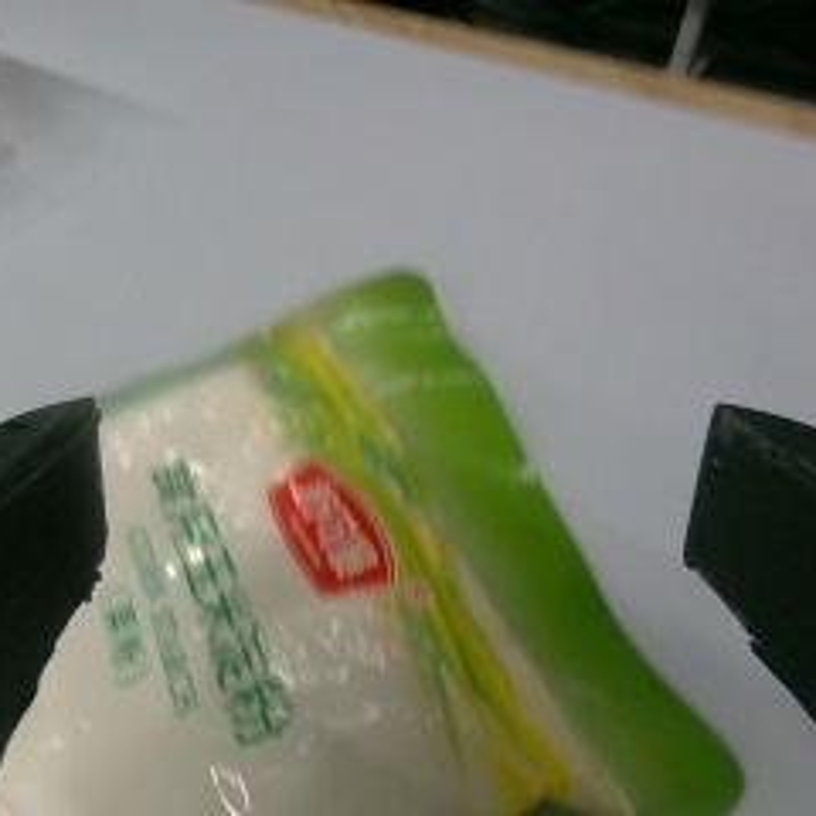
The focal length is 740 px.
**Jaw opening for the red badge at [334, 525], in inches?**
0.7 in

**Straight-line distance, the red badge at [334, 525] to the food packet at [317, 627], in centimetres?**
2.4 cm

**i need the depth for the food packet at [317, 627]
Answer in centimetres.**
14.7 cm

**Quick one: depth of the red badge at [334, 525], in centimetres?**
16.3 cm

